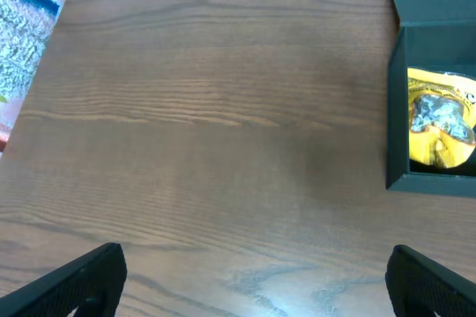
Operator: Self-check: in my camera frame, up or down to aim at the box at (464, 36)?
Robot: The answer is up.
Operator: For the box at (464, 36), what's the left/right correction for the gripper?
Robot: About 9.6 inches right, I think.
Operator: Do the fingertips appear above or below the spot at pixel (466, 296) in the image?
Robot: In the image, the fingertips are above the spot at pixel (466, 296).
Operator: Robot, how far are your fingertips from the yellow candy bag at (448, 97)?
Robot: Distance is 13.2 inches.
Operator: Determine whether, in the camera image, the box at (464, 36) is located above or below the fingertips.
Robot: The box at (464, 36) appears above the fingertips in the camera image.
